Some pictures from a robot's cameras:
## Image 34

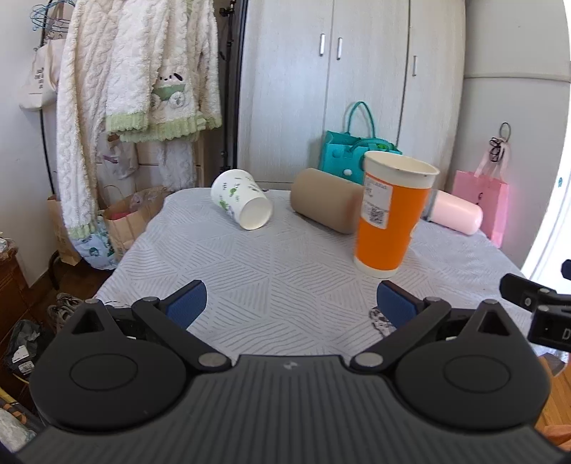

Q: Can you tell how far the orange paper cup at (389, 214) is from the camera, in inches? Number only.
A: 10.3
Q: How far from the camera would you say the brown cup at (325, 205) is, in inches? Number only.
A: 14.9
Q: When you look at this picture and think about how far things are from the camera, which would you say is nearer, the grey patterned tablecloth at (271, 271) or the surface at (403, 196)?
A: surface at (403, 196)
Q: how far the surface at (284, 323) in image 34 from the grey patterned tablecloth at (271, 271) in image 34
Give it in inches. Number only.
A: 3.1
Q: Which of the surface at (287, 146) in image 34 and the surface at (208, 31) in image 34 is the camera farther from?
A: surface at (287, 146) in image 34
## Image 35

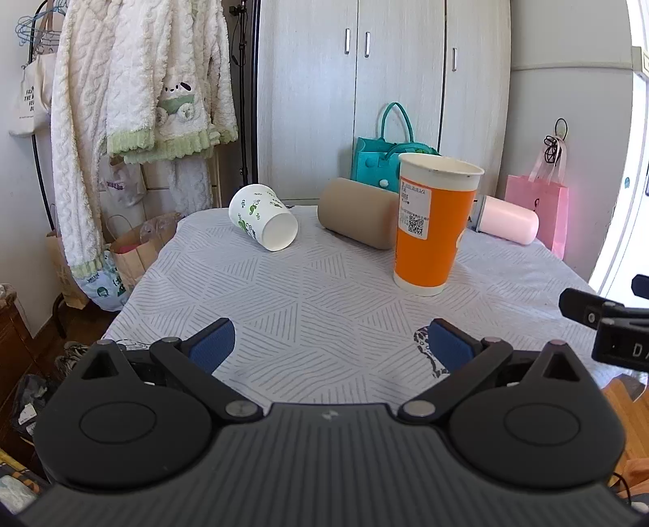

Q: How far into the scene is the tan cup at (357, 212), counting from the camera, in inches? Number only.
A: 14.9
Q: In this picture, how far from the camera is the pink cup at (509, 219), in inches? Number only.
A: 17.0
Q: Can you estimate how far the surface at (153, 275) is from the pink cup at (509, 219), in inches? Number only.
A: 20.4
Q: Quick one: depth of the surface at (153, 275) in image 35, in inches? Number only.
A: 11.8
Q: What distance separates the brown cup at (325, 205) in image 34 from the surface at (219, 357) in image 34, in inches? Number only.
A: 13.0
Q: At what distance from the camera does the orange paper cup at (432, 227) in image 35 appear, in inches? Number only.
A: 10.5
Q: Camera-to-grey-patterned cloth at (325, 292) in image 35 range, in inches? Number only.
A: 12.0
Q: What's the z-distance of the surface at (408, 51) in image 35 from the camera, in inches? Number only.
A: 36.3
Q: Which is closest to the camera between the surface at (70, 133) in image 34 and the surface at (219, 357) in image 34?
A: surface at (219, 357) in image 34
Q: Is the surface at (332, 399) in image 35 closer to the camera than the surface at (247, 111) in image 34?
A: Yes.
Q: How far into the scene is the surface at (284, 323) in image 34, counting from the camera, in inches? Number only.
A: 9.0
